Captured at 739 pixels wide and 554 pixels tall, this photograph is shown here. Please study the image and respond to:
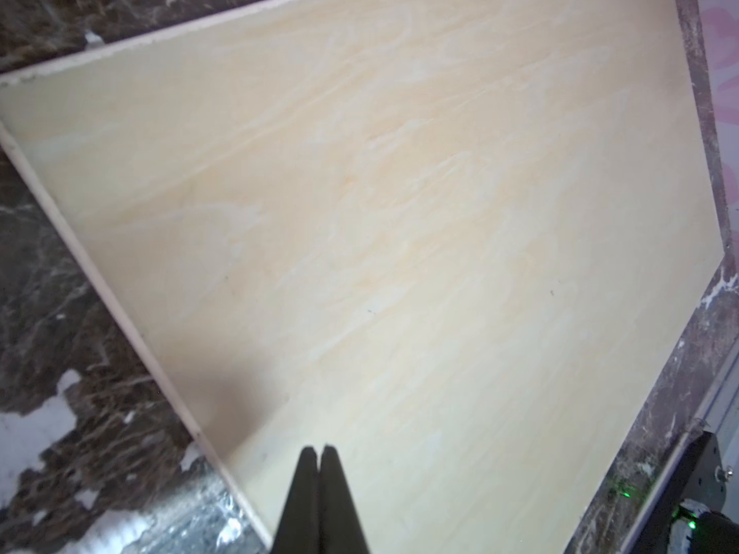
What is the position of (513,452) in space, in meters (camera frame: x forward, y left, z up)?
(0.198, -0.074, -0.087)

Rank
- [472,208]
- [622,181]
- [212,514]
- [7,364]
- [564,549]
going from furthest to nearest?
1. [622,181]
2. [564,549]
3. [472,208]
4. [212,514]
5. [7,364]

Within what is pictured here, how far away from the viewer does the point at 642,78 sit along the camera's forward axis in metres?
0.286

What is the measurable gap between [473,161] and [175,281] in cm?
14.3

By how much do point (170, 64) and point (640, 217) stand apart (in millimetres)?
320

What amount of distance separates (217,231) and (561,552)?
266 mm

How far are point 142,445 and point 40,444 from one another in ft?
0.085

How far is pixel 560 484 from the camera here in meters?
0.227

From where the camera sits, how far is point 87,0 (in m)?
0.088

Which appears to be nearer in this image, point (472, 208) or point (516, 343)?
point (472, 208)

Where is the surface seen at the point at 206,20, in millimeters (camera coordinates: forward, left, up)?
(106, 55, 81)

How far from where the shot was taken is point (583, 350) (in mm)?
239

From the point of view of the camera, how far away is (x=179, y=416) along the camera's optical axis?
0.104m

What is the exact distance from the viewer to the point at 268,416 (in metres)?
0.120

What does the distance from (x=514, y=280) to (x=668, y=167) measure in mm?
224

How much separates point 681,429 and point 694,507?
58 millimetres

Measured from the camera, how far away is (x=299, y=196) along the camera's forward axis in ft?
0.402

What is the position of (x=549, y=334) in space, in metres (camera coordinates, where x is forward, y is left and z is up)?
(0.215, -0.101, -0.031)

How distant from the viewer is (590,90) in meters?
0.240

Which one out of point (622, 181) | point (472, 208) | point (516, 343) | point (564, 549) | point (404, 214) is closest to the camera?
point (404, 214)

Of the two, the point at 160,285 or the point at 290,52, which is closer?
the point at 160,285

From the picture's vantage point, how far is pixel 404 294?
0.150 m

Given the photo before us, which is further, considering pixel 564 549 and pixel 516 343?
pixel 564 549
